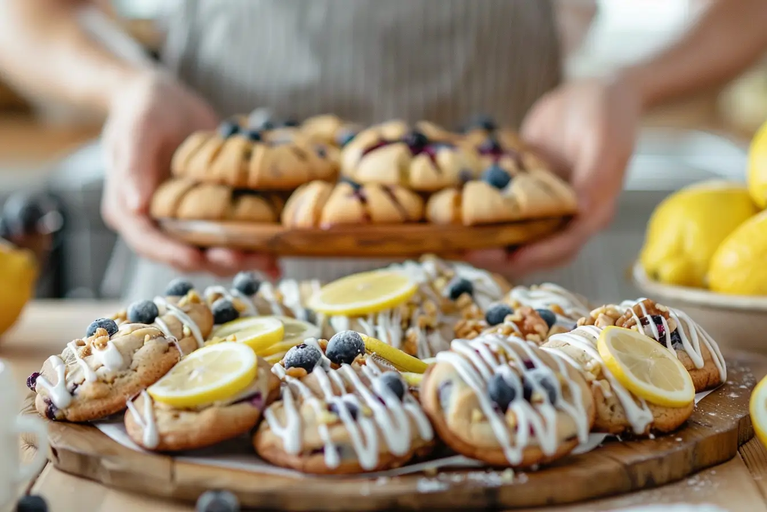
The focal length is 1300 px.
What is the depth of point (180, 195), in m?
0.928
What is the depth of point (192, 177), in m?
0.943
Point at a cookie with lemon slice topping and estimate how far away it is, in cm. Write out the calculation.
Position in the image: (203, 400)
Edge pixels: (128, 434), (269, 369)
Apparent size = √((269 - 128)² + (434 - 369)²) = 155 px
Actual size ≈ 7.0 cm
Depth = focal length × actual size / apparent size = 1300 × 7.0 / 155 = 58.7 cm
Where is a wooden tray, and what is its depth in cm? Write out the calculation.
Position in the image: (359, 236)
Edge pixels: (160, 223), (564, 220)
Apparent size = √((564 - 160)² + (223 - 220)²) = 404 px
Actual size ≈ 26.8 cm
Depth = focal length × actual size / apparent size = 1300 × 26.8 / 404 = 86.2 cm
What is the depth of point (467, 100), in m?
1.155
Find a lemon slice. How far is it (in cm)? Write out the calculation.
Position in the image: (207, 376)
Edge pixels: (152, 397), (255, 357)
Apparent size = √((255 - 152)² + (397 - 357)²) = 110 px
Actual size ≈ 5.1 cm
Depth = focal length × actual size / apparent size = 1300 × 5.1 / 110 = 60.3 cm
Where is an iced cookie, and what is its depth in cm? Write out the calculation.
Position in the image: (342, 412)
Edge pixels: (270, 406), (428, 422)
Apparent size = √((428 - 270)² + (422 - 406)²) = 159 px
Actual size ≈ 7.1 cm
Depth = focal length × actual size / apparent size = 1300 × 7.1 / 159 = 58.1 cm
